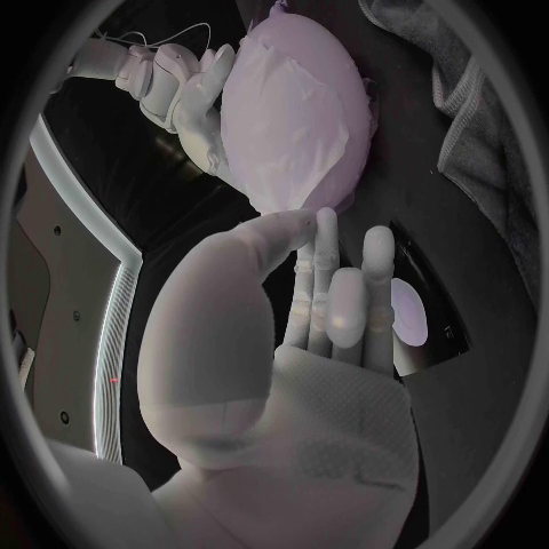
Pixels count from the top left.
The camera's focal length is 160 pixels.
What distance is point (146, 198) from the camera at (metres)? Answer in JSON. Answer: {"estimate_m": 0.891}
Say which is nearer to the lens: point (388, 146) or point (199, 180). Answer in JSON. Answer: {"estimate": "point (388, 146)"}
Range to point (415, 299) (metres)? Answer in JSON. Answer: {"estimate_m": 0.136}
Tell me how far into the scene point (168, 196) sits, measured from the camera. Answer in metres. Answer in JSON. Answer: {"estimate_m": 0.949}
what is distance of point (403, 307) to the camera
Answer in metres. Answer in JSON. Answer: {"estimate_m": 0.163}
Work out how far point (191, 190) is from the camera's viewpoint. Answer in metres. Answer in JSON. Answer: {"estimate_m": 0.988}
Quick check: how far is point (403, 307) from point (415, 299) (metres)? Answer in JSON. Answer: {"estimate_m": 0.029}
